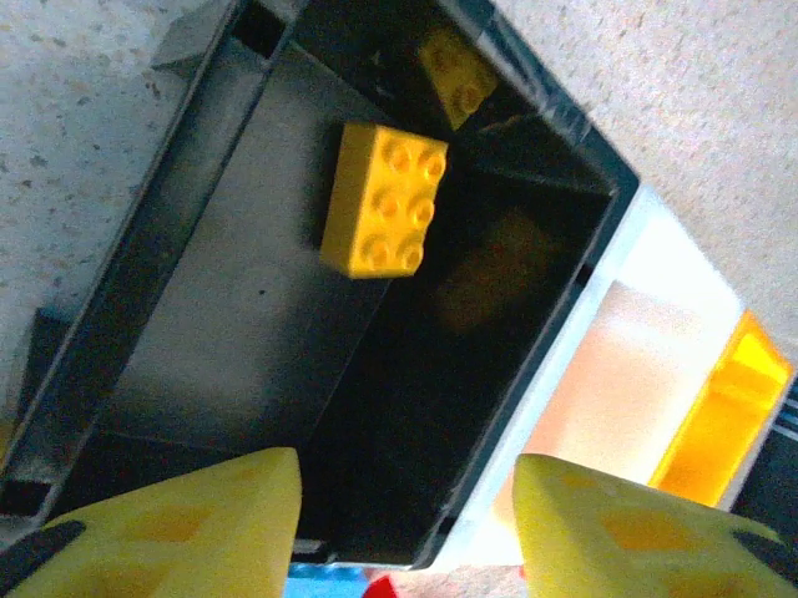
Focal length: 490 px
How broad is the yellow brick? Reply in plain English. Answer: Something like 1.4 inches.
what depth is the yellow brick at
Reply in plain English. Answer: I'd estimate 6.3 inches.
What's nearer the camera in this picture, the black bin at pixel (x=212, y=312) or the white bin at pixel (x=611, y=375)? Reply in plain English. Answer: The black bin, I think.
